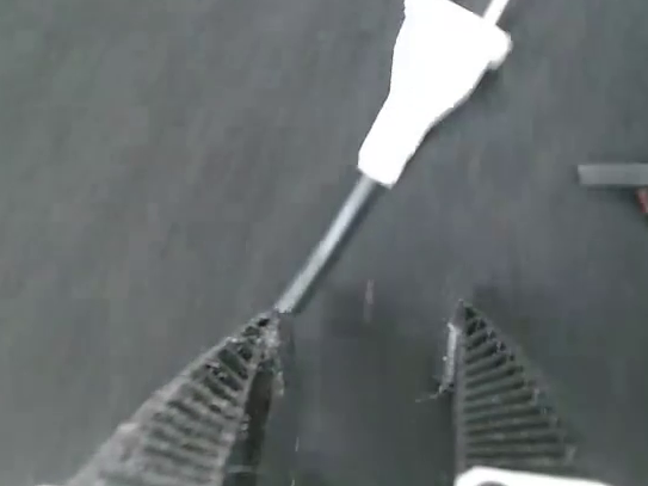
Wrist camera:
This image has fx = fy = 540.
camera to the spot at 592,160 distance pls
I need it in mm. Digits only.

133

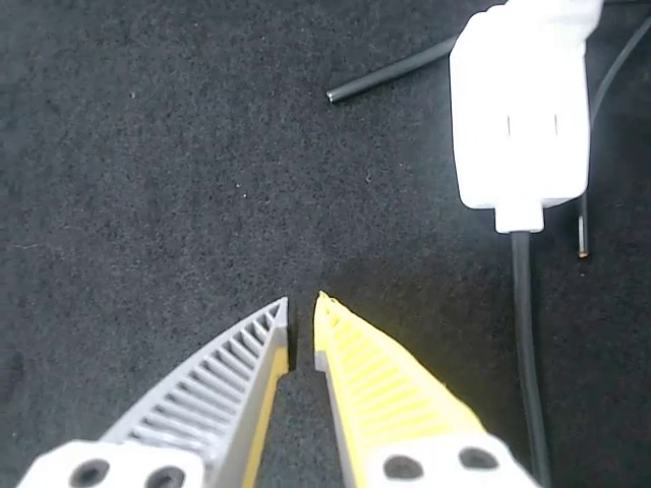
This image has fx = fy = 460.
camera to the white socket near 521,121 distance pls
I need it in mm. Digits only.

115

